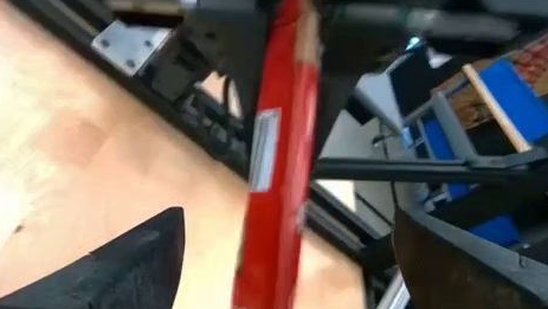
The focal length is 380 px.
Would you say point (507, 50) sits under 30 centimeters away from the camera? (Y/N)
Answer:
Y.
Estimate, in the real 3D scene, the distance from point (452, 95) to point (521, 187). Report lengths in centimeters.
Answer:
296.3 centimeters.
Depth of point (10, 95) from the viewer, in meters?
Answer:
0.297 meters.
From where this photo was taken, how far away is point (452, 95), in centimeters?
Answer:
310.8 centimeters.
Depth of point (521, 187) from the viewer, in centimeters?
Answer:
42.3 centimeters.
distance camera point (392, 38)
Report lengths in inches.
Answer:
5.3 inches.
